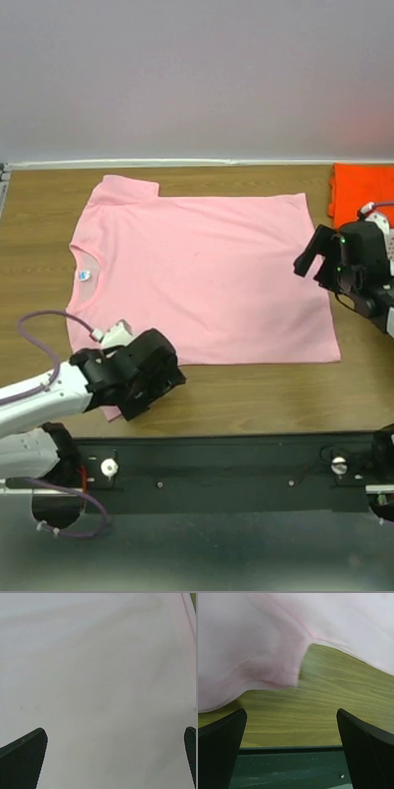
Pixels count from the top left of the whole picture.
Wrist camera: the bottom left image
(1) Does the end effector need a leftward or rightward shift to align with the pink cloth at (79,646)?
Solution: Should be left.
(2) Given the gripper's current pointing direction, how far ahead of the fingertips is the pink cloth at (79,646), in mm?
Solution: About 173 mm, forward only.
